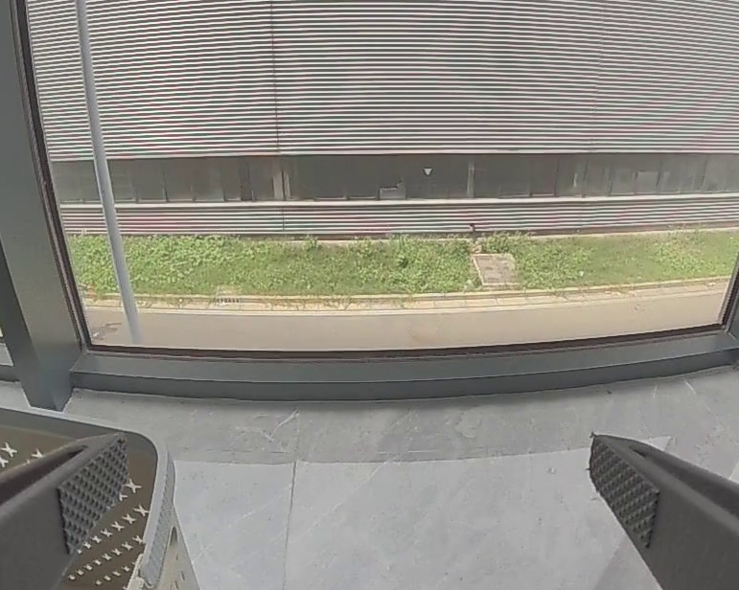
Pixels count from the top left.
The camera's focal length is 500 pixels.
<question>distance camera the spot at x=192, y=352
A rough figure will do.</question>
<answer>It's roughly 99 cm from the lens.</answer>
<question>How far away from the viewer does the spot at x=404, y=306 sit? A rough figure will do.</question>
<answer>Its depth is about 97 cm.</answer>
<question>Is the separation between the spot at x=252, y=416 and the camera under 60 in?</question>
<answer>yes</answer>
